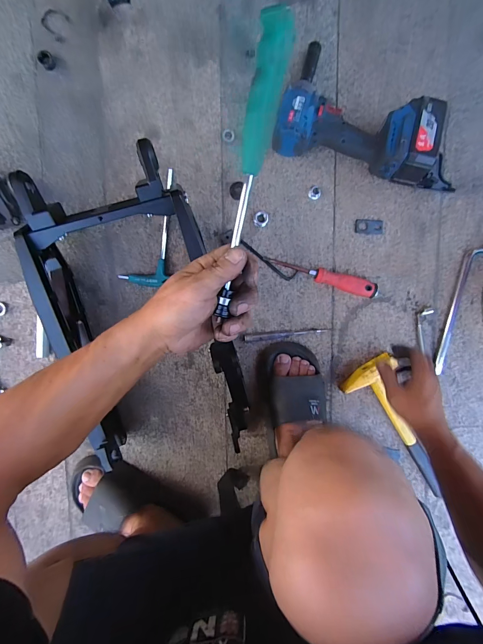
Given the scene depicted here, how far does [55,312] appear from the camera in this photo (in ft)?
1.49

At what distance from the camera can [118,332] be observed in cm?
28.3

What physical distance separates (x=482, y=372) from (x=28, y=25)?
3.272 feet

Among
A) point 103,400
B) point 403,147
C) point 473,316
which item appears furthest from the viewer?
point 473,316

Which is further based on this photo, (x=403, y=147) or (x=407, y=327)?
(x=407, y=327)

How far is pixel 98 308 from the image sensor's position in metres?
0.55

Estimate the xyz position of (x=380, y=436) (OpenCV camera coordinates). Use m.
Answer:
(0.274, 0.225, 0.617)

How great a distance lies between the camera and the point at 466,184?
1.860 ft

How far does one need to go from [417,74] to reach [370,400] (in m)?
0.59

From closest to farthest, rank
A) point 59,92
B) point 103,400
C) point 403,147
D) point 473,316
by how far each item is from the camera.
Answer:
point 103,400, point 403,147, point 59,92, point 473,316

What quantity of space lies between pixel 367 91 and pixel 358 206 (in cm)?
19.4

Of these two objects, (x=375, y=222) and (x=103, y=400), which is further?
(x=375, y=222)

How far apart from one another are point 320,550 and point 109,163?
598mm

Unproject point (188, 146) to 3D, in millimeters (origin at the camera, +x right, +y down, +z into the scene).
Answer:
(-90, -300, 533)

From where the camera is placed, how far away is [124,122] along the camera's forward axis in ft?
1.72

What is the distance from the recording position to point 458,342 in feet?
1.98

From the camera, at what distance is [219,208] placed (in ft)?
1.80

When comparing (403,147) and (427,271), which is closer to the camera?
(403,147)

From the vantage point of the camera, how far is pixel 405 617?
17.5 centimetres

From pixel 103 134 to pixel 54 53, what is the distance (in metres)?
0.14

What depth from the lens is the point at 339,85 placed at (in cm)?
54.3

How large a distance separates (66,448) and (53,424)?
41 mm

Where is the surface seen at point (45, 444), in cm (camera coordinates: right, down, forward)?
(-16.8, 10.5, 26.9)
